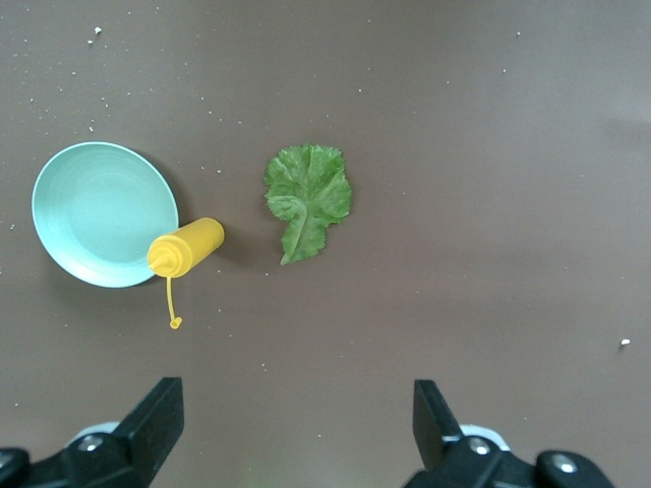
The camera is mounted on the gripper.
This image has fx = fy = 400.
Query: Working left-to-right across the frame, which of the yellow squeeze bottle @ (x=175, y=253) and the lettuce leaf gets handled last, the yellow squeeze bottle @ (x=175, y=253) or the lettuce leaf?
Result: the lettuce leaf
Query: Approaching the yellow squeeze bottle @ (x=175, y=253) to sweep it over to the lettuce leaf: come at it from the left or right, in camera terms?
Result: left
